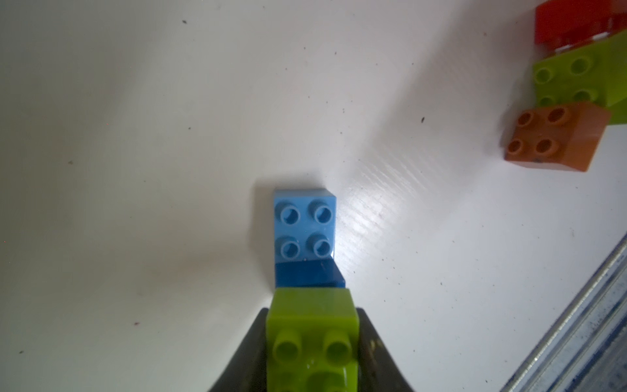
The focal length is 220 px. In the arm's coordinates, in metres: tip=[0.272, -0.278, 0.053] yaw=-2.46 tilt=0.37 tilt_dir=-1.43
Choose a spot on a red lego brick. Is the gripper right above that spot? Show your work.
Red lego brick: pixel (569, 21)
Where the gripper would land: (312, 318)
Error right in the picture ≈ 0.146 m
Error up in the picture ≈ 0.132 m
Picture right, in the arm's axes = (cos(yaw), sin(yaw)) = (cos(-2.46), sin(-2.46)) = (-0.777, -0.630)
Picture up, in the arm's axes = (-sin(yaw), cos(yaw)) = (0.630, -0.777)
Move = error right * picture right + error up * picture up = 0.146 * (-0.777, -0.630) + 0.132 * (0.630, -0.777) = (-0.030, -0.195) m
Target = tip + move = (0.272, -0.278) + (-0.030, -0.195) = (0.242, -0.473) m
Length of the move = sqrt((-0.030)^2 + (-0.195)^2) = 0.197 m
Lined up (within 0.02 m)? 0.197 >= 0.02, so no
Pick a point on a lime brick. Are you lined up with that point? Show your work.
Lime brick: pixel (312, 321)
Where the gripper would land: (312, 318)
Error right in the picture ≈ -0.004 m
Error up in the picture ≈ 0.014 m
Picture right, in the arm's axes = (cos(yaw), sin(yaw)) = (cos(-2.46), sin(-2.46)) = (-0.777, -0.630)
Picture up, in the arm's axes = (-sin(yaw), cos(yaw)) = (0.630, -0.777)
Move = error right * picture right + error up * picture up = -0.004 * (-0.777, -0.630) + 0.014 * (0.630, -0.777) = (0.012, -0.008) m
Target = tip + move = (0.272, -0.278) + (0.012, -0.008) = (0.284, -0.286) m
Length of the move = sqrt(0.012^2 + (-0.008)^2) = 0.014 m
Lined up (within 0.02 m)? 0.014 < 0.02, so yes
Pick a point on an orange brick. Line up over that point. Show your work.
Orange brick: pixel (558, 134)
Where the gripper would land: (312, 318)
Error right in the picture ≈ 0.141 m
Error up in the picture ≈ 0.076 m
Picture right, in the arm's axes = (cos(yaw), sin(yaw)) = (cos(-2.46), sin(-2.46)) = (-0.777, -0.630)
Picture up, in the arm's axes = (-sin(yaw), cos(yaw)) = (0.630, -0.777)
Move = error right * picture right + error up * picture up = 0.141 * (-0.777, -0.630) + 0.076 * (0.630, -0.777) = (-0.062, -0.148) m
Target = tip + move = (0.272, -0.278) + (-0.062, -0.148) = (0.210, -0.426) m
Length of the move = sqrt((-0.062)^2 + (-0.148)^2) = 0.160 m
Lined up before the move (within 0.02 m)? 0.160 >= 0.02, so no
